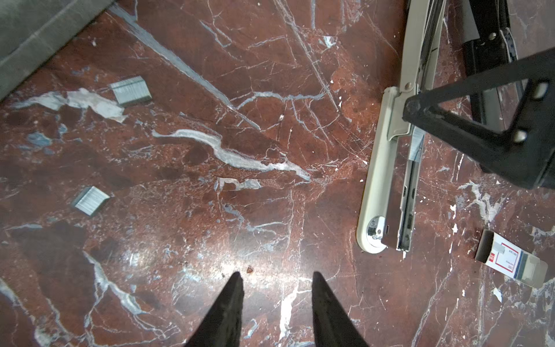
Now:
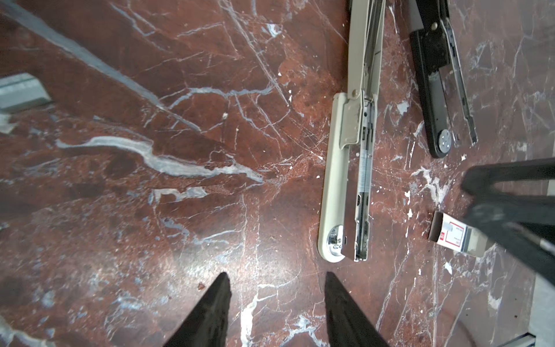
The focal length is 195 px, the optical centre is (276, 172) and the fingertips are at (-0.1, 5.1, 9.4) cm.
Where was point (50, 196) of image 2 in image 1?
[143, 175]
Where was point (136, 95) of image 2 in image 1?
[213, 96]
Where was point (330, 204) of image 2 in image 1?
[372, 195]
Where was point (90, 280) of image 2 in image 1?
[165, 250]
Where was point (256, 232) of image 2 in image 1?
[301, 227]
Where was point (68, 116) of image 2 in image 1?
[162, 111]
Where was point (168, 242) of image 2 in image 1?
[226, 225]
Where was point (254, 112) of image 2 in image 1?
[307, 116]
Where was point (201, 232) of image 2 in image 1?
[253, 221]
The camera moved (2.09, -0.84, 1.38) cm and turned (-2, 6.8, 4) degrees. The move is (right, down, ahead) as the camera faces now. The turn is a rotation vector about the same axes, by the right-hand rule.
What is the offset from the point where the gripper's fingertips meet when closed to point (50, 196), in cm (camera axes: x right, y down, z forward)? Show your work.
In image 1: (143, 175)
Lens distortion: small
Corrected for the turn = (143, 175) rotated by (2, -6.8, -4) degrees = (106, 179)
Disparity in x = 106 − 50 = 56 px
Pixels from centre = 106 − 276 = -170 px
Depth = (focal length × move right − pixels from centre × move ahead) / disparity = (195 × 2.09 − (-170) × 1.38) / 56 = (407.55 − (-234.6)) / 56 = 642.15 / 56 = 11.5 cm
Right of the camera = (x − centre x) × depth / focal length = (50 − 276) × 11.5 / 195 = -13.3 cm
Down from the camera = (y − centre y) × depth / focal length = (196 − 172) × 11.5 / 195 = 1.4 cm
Offset = (right, down, depth) − fingertips = (-13.3, 1.4, 11.5) − (-0.1, 5.1, 9.4) = (-13.2, -3.7, 2.1) cm
Would the fingertips close on that exact spot? no
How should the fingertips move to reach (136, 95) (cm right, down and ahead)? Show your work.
In image 1: (213, 96)
Lens distortion: small
Corrected for the turn = (213, 96) rotated by (2, -6.8, -4) degrees = (179, 90)
Disparity in x = 179 − 136 = 43 px
Pixels from centre = 179 − 276 = -97 px
Depth = (focal length × move right − pixels from centre × move ahead) / disparity = (195 × 2.09 − (-97) × 1.38) / 43 = (407.55 − (-133.86)) / 43 = 541.41 / 43 = 12.6 cm
Right of the camera ≈ -9.1 cm
Down from the camera ≈ -4.7 cm
Offset = (right, down, depth) − fingertips = (-9.1, -4.7, 12.6) − (-0.1, 5.1, 9.4) = (-9.0, -9.8, 3.2) cm
Would the fingertips close on that exact spot? no
